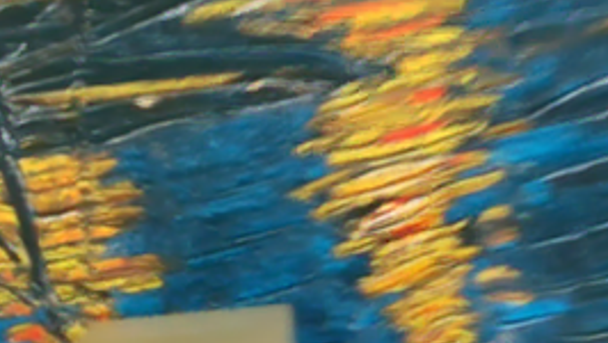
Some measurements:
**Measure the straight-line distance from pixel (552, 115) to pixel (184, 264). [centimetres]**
12.1 centimetres or so.

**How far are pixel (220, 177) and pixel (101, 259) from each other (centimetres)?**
~4.4 centimetres

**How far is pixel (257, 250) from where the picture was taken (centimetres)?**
Maybe 32.0 centimetres.

